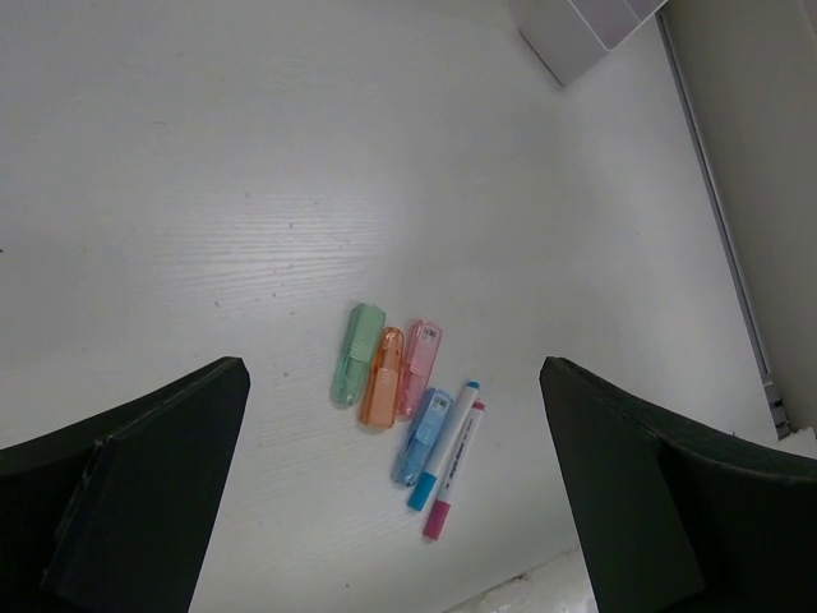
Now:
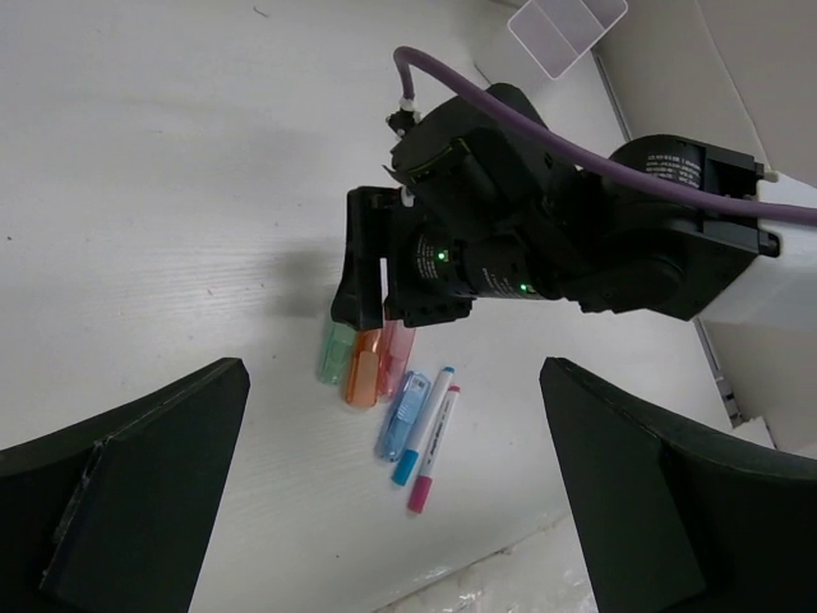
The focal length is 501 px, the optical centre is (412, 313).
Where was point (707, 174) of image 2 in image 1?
moved
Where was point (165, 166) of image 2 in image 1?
[171, 164]
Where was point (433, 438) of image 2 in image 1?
[453, 460]
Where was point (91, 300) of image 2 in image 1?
[91, 319]
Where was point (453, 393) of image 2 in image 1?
[477, 411]
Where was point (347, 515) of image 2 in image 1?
[360, 542]
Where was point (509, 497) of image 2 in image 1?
[531, 520]
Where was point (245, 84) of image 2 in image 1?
[261, 65]
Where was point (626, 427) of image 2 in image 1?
on the gripper
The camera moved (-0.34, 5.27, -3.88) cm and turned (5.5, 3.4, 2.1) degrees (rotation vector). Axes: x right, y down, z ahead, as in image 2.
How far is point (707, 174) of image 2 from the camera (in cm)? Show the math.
In image 1: it moved, so can't triangulate
Depth by eye ≈ 23.1 cm
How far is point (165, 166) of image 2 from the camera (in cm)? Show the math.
In image 1: (171, 164)
Lens distortion: small
Corrected for the turn = (171, 164) rotated by (-5.5, -3.4, -2.1) degrees = (135, 221)
Shift in y = 221 − 166 = 55 px
Pixels from centre = 221 − 313 = -92 px
Depth = (focal length × move down − pixels from centre × move ahead) / shift = (501 × 5.27 − (-92) × (-3.88)) / 55 = (2640.27 − 356.96) / 55 = 2283.31 / 55 = 41.5 cm
